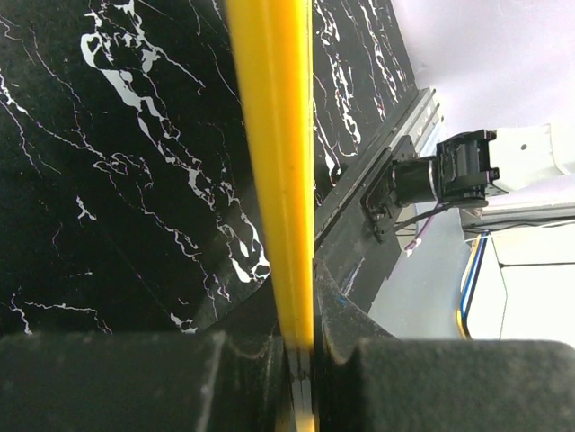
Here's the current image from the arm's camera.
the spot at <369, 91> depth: 53 cm.
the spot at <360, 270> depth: 46 cm.
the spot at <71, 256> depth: 22 cm.
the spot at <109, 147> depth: 24 cm.
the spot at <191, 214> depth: 28 cm.
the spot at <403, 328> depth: 54 cm.
